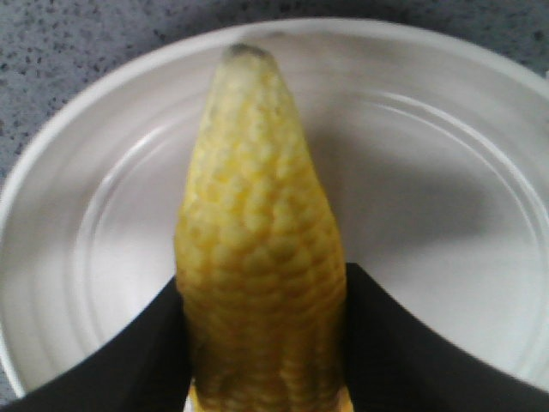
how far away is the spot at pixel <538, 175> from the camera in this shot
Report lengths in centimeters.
It's roughly 12.5cm from the lens.
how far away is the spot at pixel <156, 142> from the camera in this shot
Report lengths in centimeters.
It's roughly 13.4cm from the lens.
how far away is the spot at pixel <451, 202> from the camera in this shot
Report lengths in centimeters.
It's roughly 13.8cm from the lens.
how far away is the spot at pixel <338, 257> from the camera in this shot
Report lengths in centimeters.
It's roughly 9.8cm from the lens.
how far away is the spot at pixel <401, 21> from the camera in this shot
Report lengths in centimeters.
It's roughly 12.8cm from the lens.
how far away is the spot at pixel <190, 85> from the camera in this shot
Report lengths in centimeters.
It's roughly 12.1cm from the lens.
